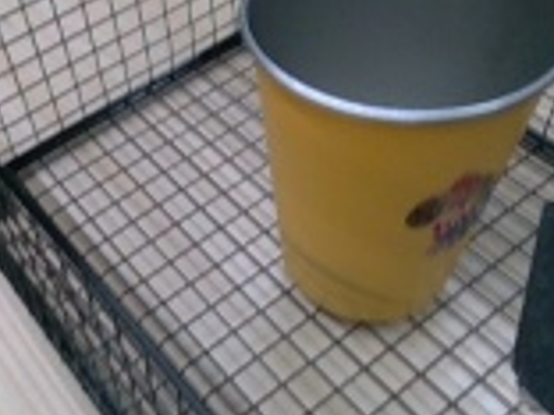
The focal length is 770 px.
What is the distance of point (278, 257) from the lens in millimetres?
307

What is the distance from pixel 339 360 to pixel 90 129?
154 mm

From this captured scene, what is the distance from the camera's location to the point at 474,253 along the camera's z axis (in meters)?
0.309

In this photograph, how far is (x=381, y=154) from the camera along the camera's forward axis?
20.2cm

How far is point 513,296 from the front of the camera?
0.971 ft

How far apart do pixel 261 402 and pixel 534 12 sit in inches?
5.78

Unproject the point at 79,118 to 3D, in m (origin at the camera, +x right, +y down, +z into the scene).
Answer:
(-0.091, -0.041, 0.349)

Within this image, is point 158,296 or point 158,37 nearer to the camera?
point 158,296

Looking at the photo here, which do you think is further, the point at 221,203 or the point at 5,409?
the point at 221,203

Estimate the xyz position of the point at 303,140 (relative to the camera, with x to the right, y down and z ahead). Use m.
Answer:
(0.006, -0.018, 0.211)

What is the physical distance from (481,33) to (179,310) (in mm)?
140

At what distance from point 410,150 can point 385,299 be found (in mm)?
82

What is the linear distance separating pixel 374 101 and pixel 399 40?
2.7 centimetres

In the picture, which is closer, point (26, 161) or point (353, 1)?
point (353, 1)

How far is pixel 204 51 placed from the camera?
1.233 feet

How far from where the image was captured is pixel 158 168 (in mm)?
334

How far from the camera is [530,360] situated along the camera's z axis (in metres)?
0.102

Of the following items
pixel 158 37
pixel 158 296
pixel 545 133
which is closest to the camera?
pixel 158 296

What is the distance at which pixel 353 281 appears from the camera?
0.853 ft

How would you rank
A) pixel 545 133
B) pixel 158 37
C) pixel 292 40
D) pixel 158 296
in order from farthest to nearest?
pixel 158 37 → pixel 545 133 → pixel 158 296 → pixel 292 40

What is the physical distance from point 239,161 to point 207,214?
0.111 ft

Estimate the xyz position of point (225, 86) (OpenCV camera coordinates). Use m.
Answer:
(-0.025, -0.057, 0.369)

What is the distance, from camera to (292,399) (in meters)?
0.271
